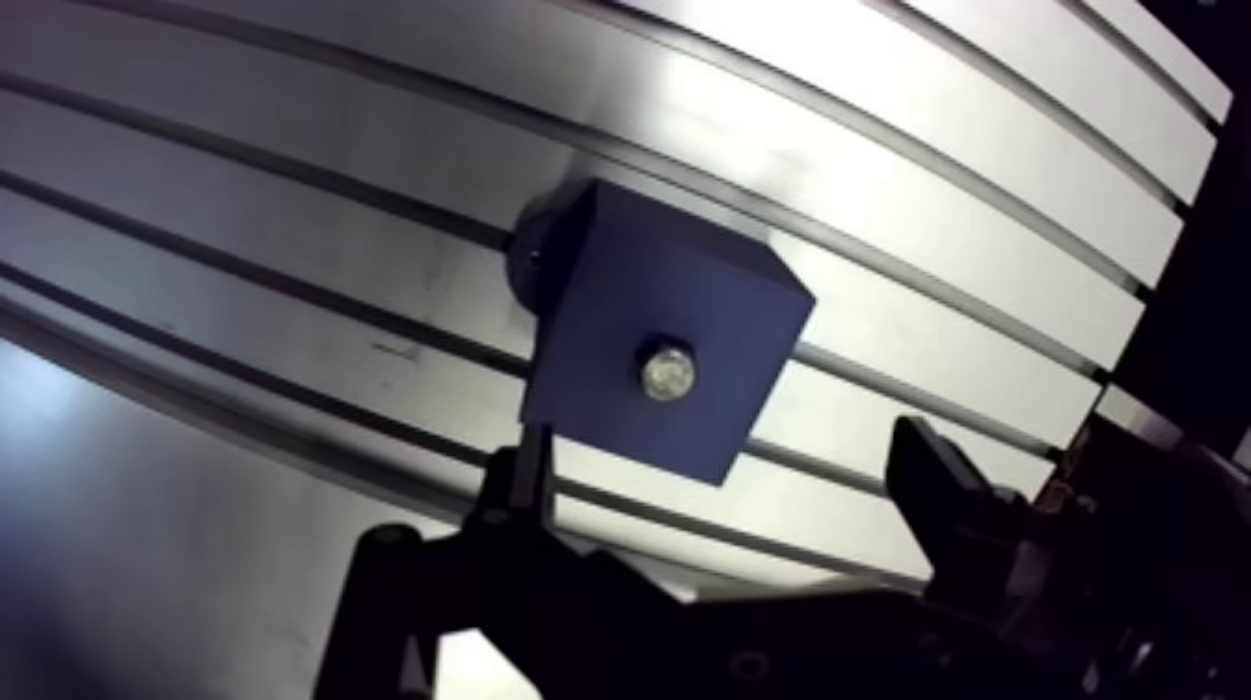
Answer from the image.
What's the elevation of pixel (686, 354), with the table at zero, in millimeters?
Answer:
77 millimetres
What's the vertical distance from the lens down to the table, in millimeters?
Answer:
276 millimetres
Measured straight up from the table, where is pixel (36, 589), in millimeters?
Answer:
16 millimetres
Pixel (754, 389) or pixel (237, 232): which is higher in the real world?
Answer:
Pixel (754, 389)
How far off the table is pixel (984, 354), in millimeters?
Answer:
0 millimetres
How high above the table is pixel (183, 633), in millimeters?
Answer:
16 millimetres
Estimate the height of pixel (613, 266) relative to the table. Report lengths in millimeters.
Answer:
71 millimetres
